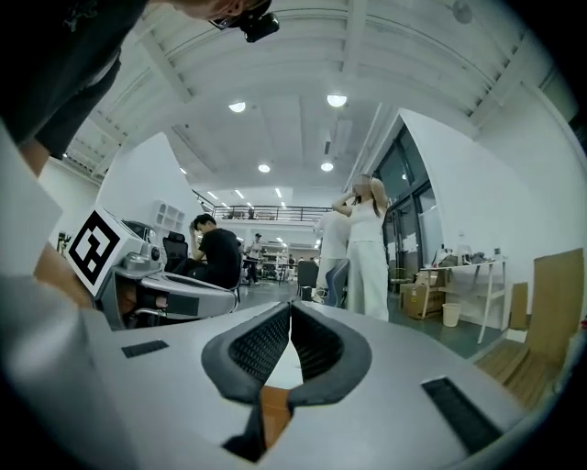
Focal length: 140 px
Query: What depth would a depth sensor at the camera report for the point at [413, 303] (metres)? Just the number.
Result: 1.47
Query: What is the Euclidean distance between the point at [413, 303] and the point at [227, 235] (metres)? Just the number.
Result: 2.59
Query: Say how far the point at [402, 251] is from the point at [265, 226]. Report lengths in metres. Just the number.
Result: 5.10
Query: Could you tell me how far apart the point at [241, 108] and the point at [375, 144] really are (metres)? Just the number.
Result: 4.29
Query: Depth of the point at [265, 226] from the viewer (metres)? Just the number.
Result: 6.04
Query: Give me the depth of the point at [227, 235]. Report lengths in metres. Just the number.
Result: 1.38
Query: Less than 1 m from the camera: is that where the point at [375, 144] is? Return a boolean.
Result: False
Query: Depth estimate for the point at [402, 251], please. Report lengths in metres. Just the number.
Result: 3.09
